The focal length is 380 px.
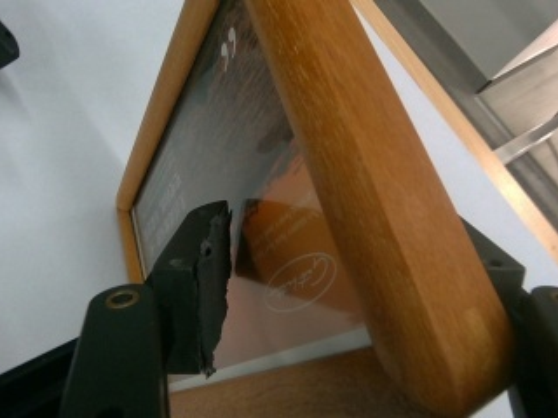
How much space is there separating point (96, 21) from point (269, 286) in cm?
26.3

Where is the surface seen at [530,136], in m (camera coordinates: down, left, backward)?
(-0.278, -0.968, -1.430)

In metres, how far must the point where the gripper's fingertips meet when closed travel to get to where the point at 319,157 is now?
0.049

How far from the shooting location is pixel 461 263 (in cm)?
6.2

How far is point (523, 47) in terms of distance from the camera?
135.4cm

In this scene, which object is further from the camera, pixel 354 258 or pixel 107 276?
pixel 107 276

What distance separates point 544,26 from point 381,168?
64.89 inches

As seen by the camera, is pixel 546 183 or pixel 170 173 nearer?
pixel 170 173

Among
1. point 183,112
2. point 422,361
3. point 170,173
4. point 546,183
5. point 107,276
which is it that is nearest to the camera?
point 422,361

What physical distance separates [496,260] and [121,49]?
0.891 feet

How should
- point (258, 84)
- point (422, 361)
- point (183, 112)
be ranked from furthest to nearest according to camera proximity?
point (183, 112) → point (258, 84) → point (422, 361)

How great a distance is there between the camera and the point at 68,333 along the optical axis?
0.615 feet

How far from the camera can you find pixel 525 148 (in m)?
1.417

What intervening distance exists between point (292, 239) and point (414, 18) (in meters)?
1.752

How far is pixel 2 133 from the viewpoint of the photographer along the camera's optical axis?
21.5 centimetres

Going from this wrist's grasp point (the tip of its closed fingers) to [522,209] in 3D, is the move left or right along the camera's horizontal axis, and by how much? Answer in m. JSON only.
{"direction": "right", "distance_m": 0.220}

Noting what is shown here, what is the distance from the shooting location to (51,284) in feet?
0.635

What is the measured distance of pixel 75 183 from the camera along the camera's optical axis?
8.56 inches

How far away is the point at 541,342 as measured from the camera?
60 millimetres

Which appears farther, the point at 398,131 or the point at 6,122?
the point at 6,122

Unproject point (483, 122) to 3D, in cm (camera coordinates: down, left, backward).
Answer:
(-33.1, -78.6, -143.4)

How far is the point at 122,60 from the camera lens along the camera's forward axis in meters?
0.260

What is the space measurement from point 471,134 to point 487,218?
0.108 meters

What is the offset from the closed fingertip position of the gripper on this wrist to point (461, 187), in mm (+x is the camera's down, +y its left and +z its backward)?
(-25, -146, -210)

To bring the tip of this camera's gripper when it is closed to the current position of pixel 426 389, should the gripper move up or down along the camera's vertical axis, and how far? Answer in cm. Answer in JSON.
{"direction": "down", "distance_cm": 2.1}

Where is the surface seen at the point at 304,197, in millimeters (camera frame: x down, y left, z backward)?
(-2, -5, -79)

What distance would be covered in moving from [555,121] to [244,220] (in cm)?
166.8
